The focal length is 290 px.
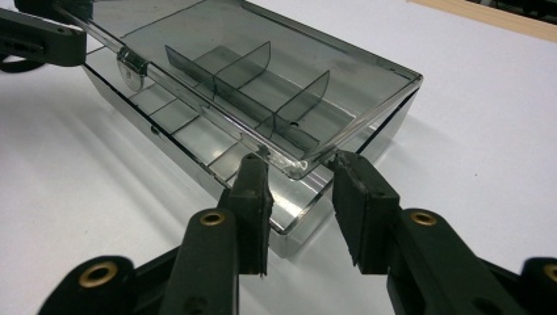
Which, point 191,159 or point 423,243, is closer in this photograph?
point 423,243

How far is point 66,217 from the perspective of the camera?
0.540 feet

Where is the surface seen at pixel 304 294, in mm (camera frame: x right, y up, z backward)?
(13, -67, -139)

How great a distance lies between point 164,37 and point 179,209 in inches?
5.37

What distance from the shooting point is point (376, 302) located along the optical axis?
0.447ft

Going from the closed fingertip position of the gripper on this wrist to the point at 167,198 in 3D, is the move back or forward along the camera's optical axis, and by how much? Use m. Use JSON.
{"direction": "forward", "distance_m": 0.059}

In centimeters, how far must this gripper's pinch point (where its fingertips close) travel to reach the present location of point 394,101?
7.7

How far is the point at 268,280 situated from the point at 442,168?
0.428ft

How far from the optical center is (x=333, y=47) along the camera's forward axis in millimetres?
189

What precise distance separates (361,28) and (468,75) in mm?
110

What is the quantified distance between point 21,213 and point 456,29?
38.9 centimetres

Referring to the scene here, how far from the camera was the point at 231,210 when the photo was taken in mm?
72

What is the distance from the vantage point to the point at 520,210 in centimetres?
16.6

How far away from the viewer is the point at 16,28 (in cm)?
14.3

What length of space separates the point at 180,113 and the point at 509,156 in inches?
9.13

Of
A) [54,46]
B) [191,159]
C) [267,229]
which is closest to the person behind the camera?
[267,229]

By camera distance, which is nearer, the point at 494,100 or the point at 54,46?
the point at 54,46

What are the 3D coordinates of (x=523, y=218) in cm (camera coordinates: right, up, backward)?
(14.1, -3.5, -16.3)

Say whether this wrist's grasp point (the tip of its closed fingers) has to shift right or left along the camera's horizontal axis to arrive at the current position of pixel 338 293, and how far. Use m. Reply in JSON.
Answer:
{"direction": "right", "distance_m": 0.021}

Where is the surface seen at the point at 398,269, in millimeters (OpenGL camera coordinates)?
(29, -27, -68)

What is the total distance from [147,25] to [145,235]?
0.149 metres

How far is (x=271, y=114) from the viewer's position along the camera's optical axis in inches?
7.04

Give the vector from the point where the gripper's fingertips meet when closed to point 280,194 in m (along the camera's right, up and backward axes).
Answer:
(-0.007, -0.016, -0.060)

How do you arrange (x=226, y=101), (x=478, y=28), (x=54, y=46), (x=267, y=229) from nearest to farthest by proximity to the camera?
(x=267, y=229)
(x=54, y=46)
(x=226, y=101)
(x=478, y=28)

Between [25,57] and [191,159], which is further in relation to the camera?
[25,57]

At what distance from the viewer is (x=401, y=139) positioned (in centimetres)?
20.0

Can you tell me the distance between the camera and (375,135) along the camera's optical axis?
13.2cm
